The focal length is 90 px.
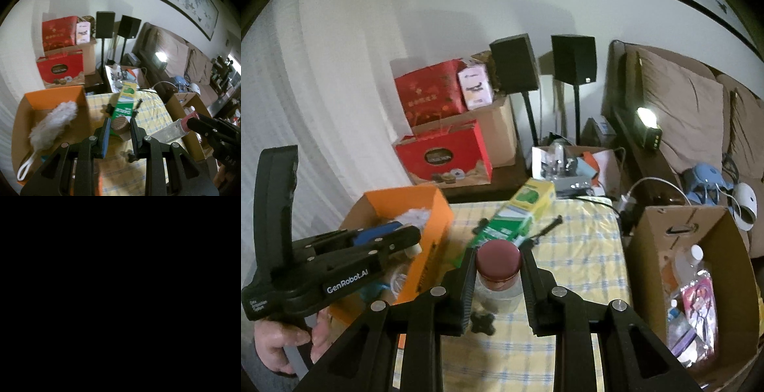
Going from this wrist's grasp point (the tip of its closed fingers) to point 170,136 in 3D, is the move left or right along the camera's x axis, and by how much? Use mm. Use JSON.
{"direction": "right", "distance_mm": 108}

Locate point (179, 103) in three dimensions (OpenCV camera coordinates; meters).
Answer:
(0.268, 0.024, 0.343)

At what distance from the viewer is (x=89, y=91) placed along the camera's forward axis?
642mm

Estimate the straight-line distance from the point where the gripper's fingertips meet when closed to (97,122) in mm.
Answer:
174

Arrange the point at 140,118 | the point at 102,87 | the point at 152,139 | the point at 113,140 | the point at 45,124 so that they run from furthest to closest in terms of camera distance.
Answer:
the point at 102,87, the point at 140,118, the point at 113,140, the point at 45,124, the point at 152,139

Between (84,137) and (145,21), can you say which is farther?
(145,21)

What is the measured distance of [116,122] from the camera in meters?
0.118

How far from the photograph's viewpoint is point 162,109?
14.72 inches

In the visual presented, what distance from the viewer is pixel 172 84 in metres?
0.548

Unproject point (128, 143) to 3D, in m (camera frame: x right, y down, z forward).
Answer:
(0.028, 0.140, 0.258)

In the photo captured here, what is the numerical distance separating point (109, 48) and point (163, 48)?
22.17 inches

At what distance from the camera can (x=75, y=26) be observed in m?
0.383

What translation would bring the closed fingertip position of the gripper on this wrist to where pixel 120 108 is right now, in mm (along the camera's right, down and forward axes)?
(5, -2, 152)

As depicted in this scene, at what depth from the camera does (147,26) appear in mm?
692

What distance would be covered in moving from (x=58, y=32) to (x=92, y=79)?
0.436m

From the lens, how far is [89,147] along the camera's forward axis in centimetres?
6.6

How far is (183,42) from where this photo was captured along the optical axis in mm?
687

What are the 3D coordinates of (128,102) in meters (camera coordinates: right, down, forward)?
(0.031, 0.014, 0.304)

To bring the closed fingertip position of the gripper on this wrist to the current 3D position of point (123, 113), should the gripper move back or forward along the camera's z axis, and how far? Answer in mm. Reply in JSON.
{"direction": "forward", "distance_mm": 142}

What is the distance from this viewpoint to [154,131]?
0.982 ft

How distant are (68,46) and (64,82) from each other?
0.231 metres

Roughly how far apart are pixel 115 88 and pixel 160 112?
0.322 meters

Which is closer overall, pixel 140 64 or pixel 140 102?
pixel 140 102

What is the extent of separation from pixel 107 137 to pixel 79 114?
0.738 ft

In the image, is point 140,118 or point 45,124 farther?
point 140,118

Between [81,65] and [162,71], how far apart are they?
56.5 centimetres

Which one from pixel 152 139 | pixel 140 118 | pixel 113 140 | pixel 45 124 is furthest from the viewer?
pixel 140 118
